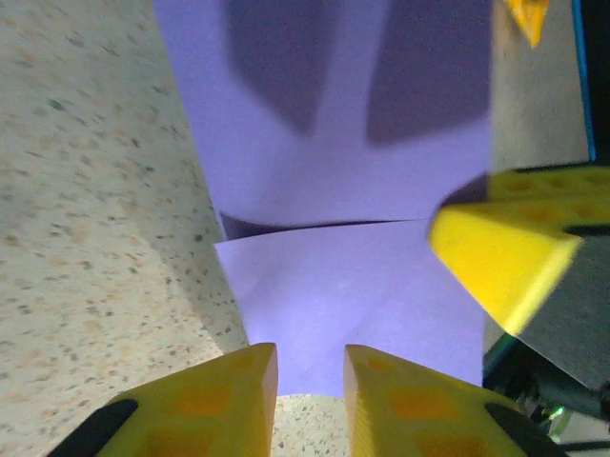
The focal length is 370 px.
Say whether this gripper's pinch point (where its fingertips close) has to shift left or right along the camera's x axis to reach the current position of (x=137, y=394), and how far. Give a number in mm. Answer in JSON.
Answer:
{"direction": "left", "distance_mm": 31}

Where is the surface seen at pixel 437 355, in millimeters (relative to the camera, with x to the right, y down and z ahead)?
(52, 50, 144)

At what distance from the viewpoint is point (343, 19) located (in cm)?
9.9

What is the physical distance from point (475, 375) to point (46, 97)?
0.637ft

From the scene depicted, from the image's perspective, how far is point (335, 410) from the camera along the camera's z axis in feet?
0.724

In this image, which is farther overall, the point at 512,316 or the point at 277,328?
the point at 277,328

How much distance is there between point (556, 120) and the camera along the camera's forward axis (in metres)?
0.427

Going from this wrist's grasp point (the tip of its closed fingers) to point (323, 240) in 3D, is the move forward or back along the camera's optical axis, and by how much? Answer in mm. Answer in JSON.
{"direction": "forward", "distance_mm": 38}

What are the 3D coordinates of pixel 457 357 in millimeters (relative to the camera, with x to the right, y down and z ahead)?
(59, 50, 143)

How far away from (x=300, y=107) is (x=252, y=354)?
7.2cm

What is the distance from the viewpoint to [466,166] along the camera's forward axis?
0.109 metres

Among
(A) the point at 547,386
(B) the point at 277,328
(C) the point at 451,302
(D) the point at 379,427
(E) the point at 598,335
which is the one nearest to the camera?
(D) the point at 379,427

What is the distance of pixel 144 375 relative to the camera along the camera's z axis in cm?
15.6

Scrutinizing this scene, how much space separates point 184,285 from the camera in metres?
0.166

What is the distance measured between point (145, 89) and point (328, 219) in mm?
98

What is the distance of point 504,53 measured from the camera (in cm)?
35.1

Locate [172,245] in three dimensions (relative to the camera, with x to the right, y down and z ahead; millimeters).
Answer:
(-58, 8, 163)

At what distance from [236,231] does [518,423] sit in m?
0.103

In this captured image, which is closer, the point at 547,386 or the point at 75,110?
the point at 75,110

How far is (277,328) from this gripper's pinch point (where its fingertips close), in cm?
6.3

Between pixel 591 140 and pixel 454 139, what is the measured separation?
0.541 m

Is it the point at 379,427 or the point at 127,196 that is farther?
the point at 127,196

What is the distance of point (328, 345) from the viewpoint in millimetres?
154

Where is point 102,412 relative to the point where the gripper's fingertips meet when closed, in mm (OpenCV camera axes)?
(-35, -4, -32)

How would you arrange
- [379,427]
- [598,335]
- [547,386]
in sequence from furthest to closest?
1. [547,386]
2. [598,335]
3. [379,427]

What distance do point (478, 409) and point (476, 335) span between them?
84 millimetres

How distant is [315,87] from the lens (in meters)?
0.109
